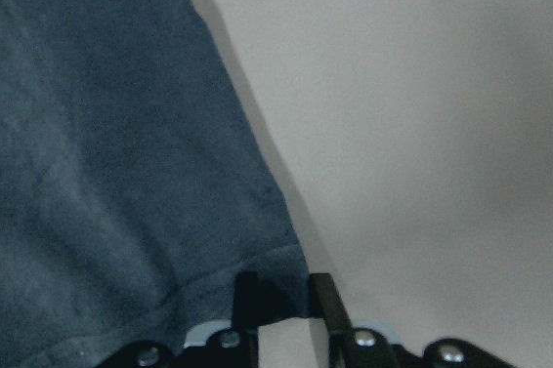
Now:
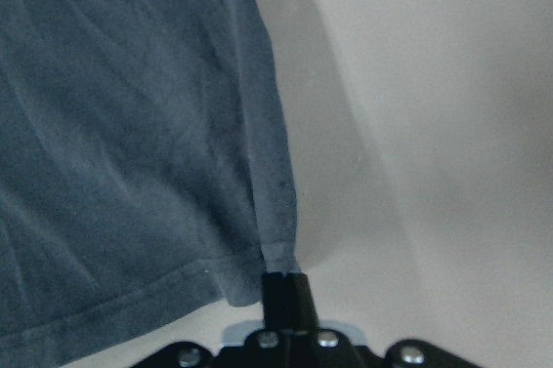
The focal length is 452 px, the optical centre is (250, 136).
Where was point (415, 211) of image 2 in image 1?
[353, 269]
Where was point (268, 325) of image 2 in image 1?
on the gripper
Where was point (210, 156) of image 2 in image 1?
[89, 199]
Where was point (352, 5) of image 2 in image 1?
[276, 10]
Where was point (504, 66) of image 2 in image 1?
[459, 92]
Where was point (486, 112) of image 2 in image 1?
[437, 147]
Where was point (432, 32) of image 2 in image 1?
[374, 48]
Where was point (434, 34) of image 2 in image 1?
[376, 50]
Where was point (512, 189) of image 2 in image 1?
[469, 242]
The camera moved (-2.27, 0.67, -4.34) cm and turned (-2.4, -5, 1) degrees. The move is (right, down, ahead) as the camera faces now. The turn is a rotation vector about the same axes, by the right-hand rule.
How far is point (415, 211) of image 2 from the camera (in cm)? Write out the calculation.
Same point in image 1: (353, 269)
Lens distortion: small
Without the rotation = (353, 269) rotated by (2.4, 5, -1) degrees = (396, 249)
Parallax in y = 249 - 211 = 38 px
Pixels from centre = 249 - 136 = 113 px
Depth = (focal length · move down - pixels from centre · move ahead) / parallax = (452 · 0.67 - 113 · (-4.34)) / 38 = (302.84 - (-490.42)) / 38 = 793.26 / 38 = 20.9 cm
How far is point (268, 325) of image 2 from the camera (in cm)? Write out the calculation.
Same point in image 1: it moves with the camera, so can't triangulate
Depth ≈ 12.2 cm
